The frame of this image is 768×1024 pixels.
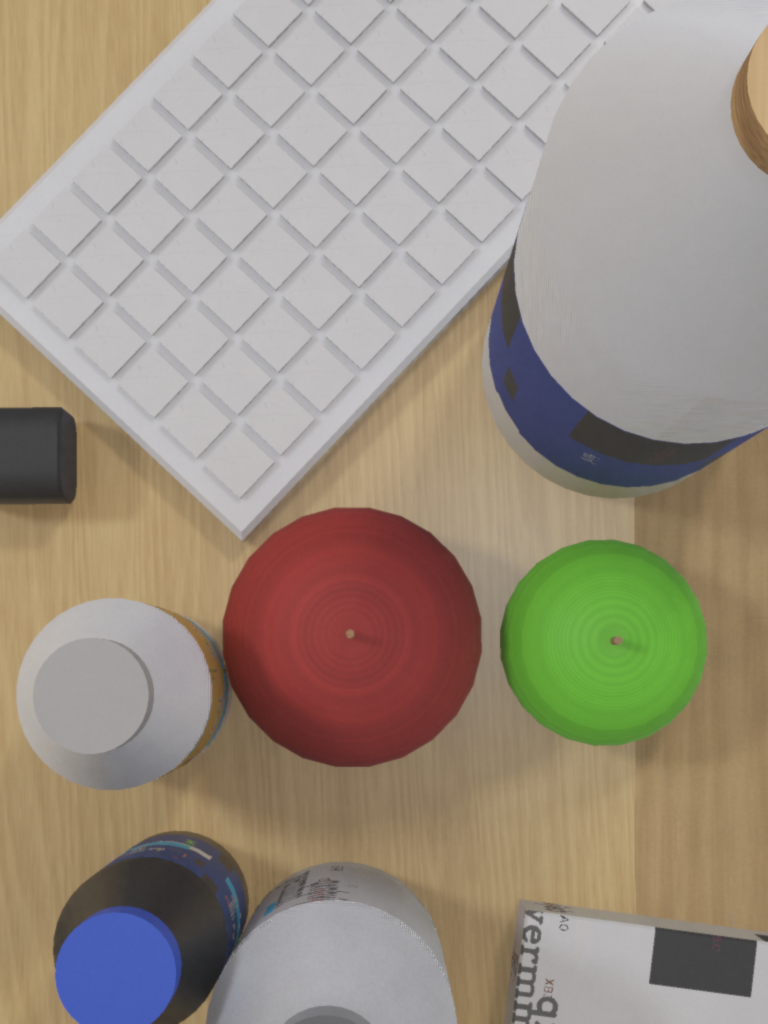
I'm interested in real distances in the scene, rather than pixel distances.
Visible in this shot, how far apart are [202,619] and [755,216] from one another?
0.32 metres

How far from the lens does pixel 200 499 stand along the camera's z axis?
0.62 m

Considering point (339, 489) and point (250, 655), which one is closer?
point (250, 655)

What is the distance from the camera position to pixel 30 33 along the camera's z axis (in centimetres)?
64.9

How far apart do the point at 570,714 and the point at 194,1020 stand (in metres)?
0.16

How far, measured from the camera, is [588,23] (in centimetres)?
63.2

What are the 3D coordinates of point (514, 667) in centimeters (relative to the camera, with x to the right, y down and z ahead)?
(4.0, 4.7, 59.0)

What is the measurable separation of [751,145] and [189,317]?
0.31 m

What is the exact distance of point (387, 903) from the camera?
0.54 meters

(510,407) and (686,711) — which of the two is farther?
(686,711)

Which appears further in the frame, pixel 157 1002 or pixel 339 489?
pixel 339 489

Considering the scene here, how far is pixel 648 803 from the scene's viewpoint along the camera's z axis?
2.061 ft

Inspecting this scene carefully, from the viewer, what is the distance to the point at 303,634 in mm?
561

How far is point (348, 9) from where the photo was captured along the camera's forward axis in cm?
63.2

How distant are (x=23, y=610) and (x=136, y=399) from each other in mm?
79

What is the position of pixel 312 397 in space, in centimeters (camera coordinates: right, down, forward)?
(-2.3, -3.7, 62.2)

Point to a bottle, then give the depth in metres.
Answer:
[121, 693], 0.502 metres

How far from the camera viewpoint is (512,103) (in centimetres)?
63.0
